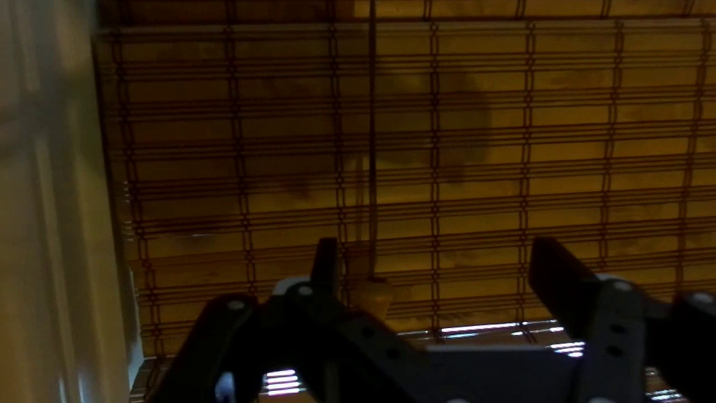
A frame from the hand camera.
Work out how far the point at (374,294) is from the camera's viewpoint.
8.5 inches
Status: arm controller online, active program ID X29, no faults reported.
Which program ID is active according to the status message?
The active program ID is X29.
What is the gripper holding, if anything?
Nothing that can be seen between its fingers
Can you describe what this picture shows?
A dark gripper is in front of a brown woven blind with a hanging cord and a small rounded pull, beside a pale window frame or wall edge on the left.
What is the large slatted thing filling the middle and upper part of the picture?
A woven bamboo-style window blind
